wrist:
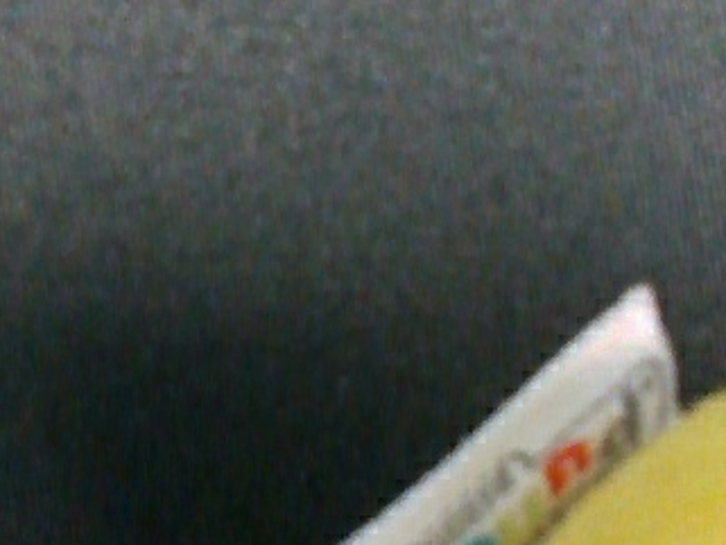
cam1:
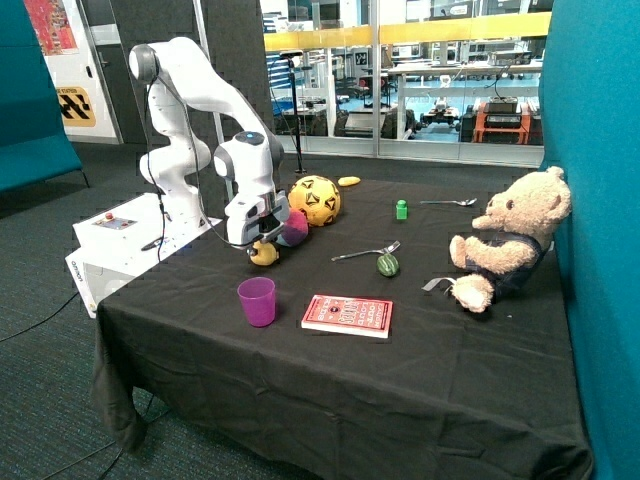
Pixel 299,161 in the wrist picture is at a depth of ten centimetres.
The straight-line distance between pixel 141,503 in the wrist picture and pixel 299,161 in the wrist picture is three centimetres.
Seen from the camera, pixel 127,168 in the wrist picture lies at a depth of ten centimetres.
